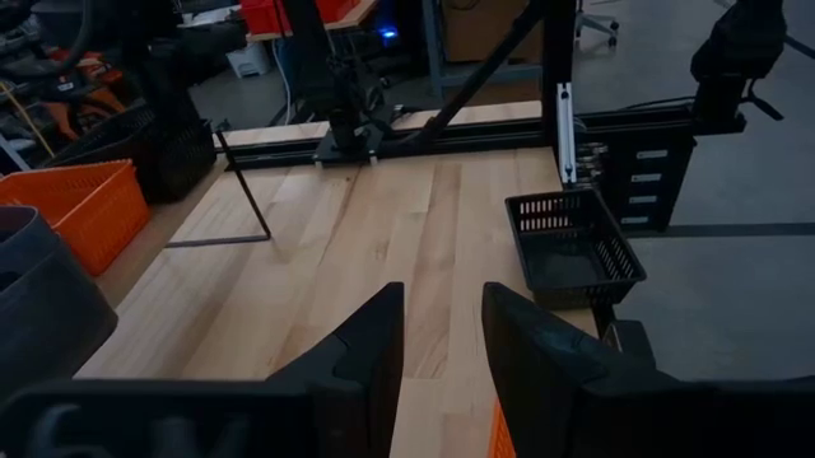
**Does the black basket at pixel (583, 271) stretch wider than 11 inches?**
No.

